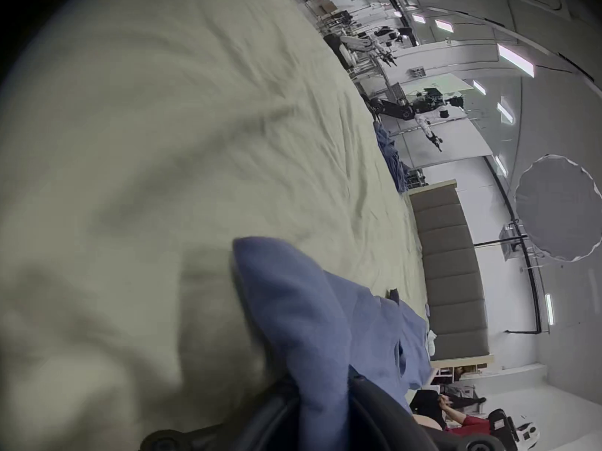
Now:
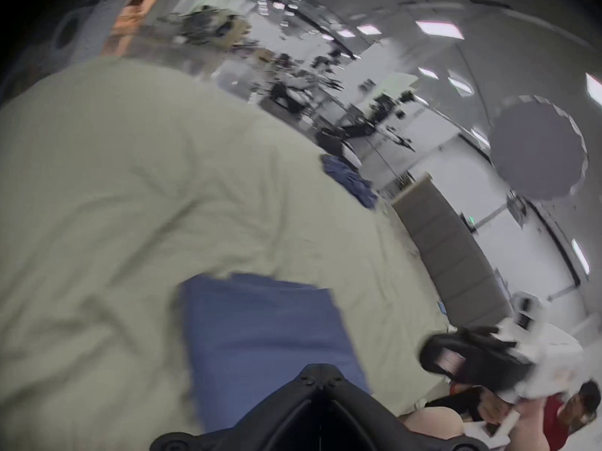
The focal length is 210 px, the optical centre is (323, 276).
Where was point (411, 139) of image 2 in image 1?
[442, 140]
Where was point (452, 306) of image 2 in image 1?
[435, 312]
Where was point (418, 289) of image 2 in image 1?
[419, 290]
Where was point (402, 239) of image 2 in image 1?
[414, 234]
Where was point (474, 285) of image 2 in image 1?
[461, 302]
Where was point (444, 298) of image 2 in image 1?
[430, 303]
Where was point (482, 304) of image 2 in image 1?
[462, 322]
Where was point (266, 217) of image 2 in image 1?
[349, 171]
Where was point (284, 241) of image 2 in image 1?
[362, 209]
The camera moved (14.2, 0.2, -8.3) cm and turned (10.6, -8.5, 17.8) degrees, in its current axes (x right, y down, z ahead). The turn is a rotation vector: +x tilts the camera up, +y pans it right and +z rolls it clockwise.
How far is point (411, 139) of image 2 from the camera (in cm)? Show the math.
Match in image 1: (442, 140)
Lens distortion: too large to triangulate
Estimated depth ≈ 274.1 cm
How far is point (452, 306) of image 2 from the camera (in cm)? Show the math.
Match in image 1: (435, 312)
Lens distortion: too large to triangulate
Estimated depth ≈ 104.4 cm
